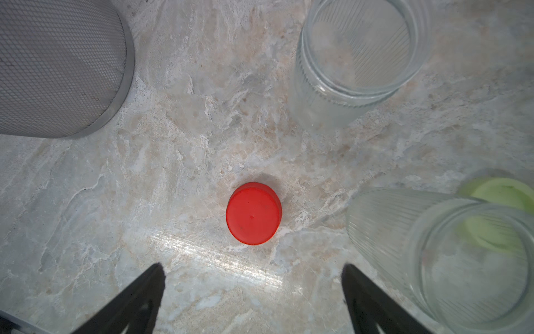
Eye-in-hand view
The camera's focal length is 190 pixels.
Measured from the fingertips, the red lid is 128 millimetres away.
